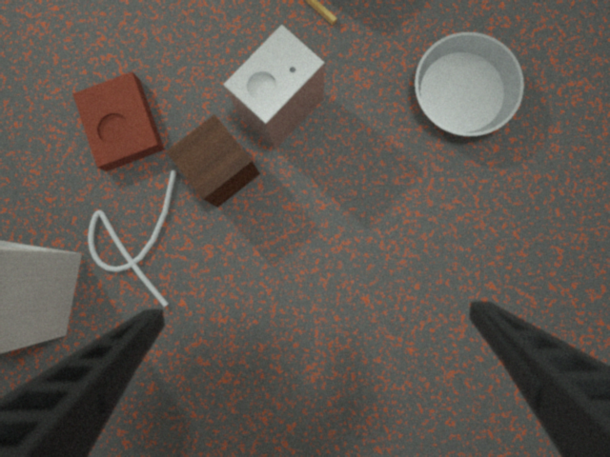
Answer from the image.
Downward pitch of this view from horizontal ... 85 deg
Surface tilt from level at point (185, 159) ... 0 deg
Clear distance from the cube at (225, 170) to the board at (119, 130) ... 24 mm
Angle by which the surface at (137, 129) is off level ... 0 deg
